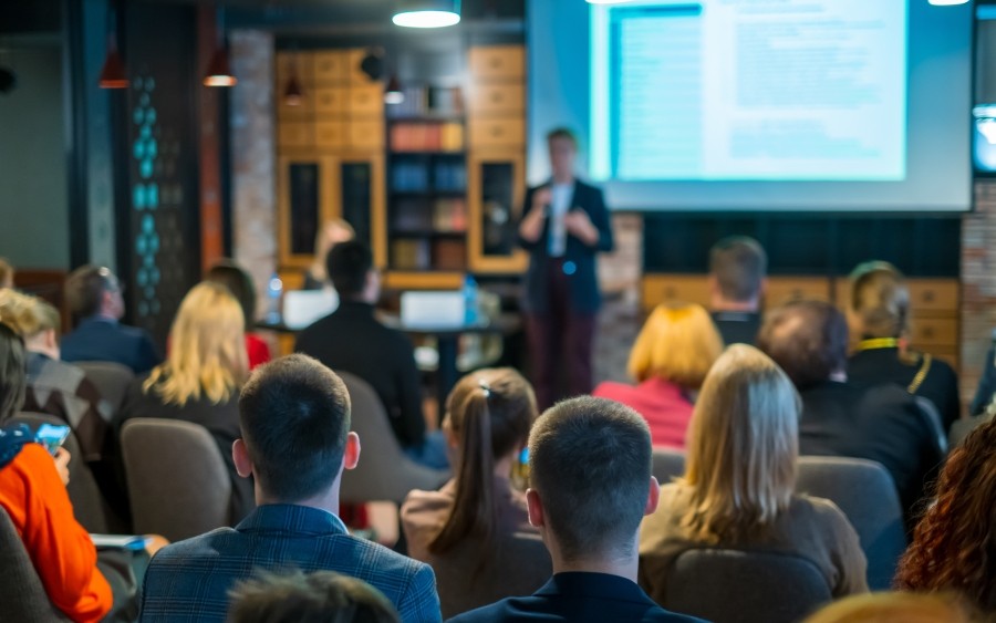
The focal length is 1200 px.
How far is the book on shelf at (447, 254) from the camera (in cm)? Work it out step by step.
Opposite edges: (433, 254), (466, 254)
Actual size ≈ 25.3 cm
Size in the image = 466 - 433 = 33 px
Depth = focal length × actual size / size in the image = 1200 × 25.3 / 33 = 920.0 cm
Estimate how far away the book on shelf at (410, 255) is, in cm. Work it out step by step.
Opposite edges: (390, 253), (430, 253)
Actual size ≈ 30.9 cm
Size in the image = 430 - 390 = 40 px
Depth = focal length × actual size / size in the image = 1200 × 30.9 / 40 = 927.0 cm
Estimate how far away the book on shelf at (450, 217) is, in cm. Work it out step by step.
Opposite edges: (450, 198), (450, 232)
Actual size ≈ 26.1 cm
Size in the image = 232 - 198 = 34 px
Depth = focal length × actual size / size in the image = 1200 × 26.1 / 34 = 921.2 cm
